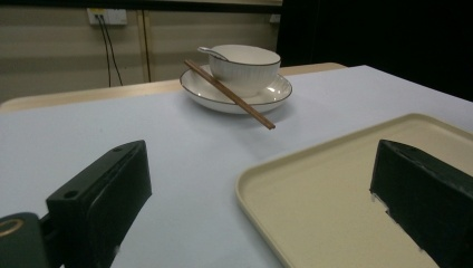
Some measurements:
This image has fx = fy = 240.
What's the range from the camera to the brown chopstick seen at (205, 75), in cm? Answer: 36.5 centimetres
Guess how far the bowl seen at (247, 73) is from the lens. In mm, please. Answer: 344 millimetres
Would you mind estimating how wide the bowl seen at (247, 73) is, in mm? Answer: 101 millimetres
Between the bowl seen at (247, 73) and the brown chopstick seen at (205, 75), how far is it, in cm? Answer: 6.5 centimetres
